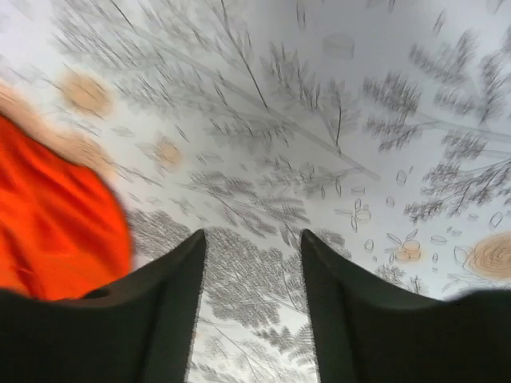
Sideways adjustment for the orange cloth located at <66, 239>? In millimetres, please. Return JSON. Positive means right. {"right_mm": -111}
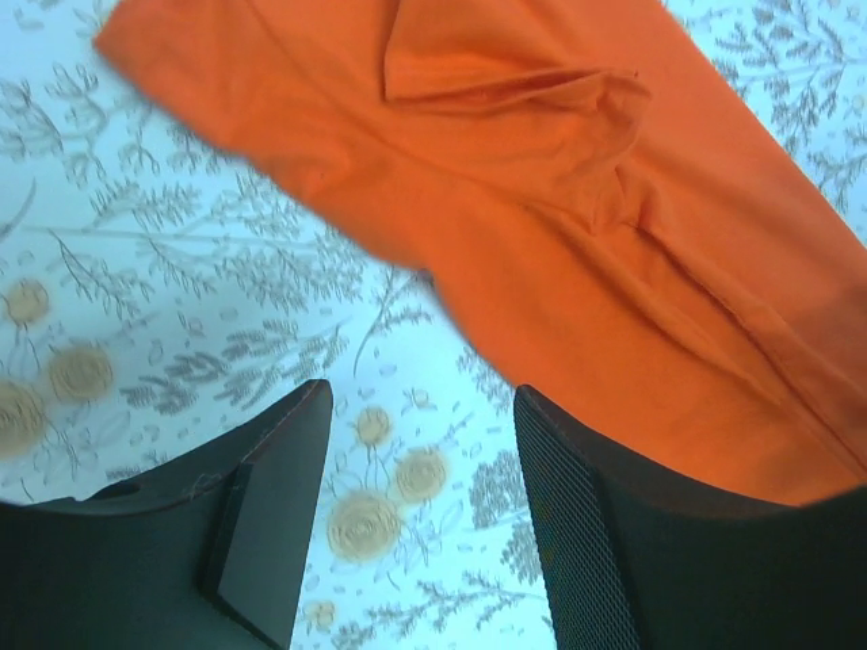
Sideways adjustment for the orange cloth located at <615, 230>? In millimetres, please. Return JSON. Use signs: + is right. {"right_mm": 108}
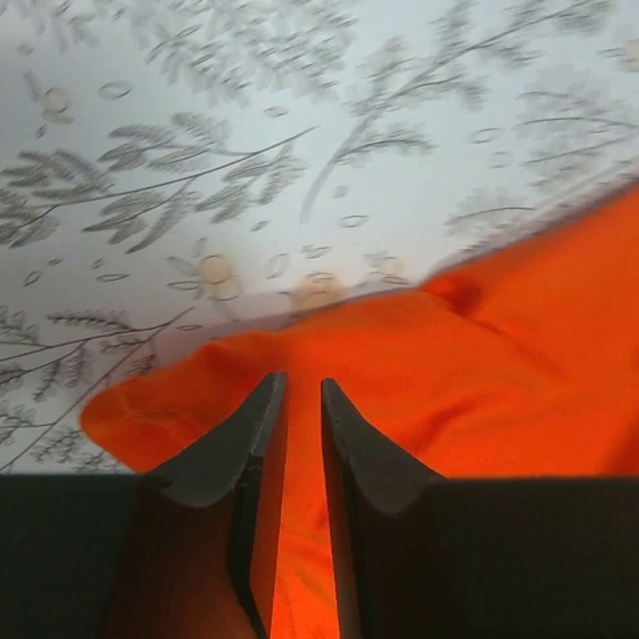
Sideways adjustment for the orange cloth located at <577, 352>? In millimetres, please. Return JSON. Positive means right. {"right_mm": 115}
